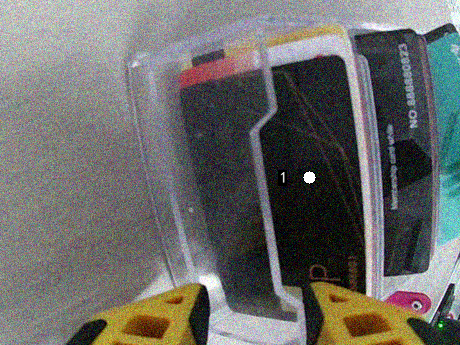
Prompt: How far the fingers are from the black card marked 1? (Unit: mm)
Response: approx 46 millimetres

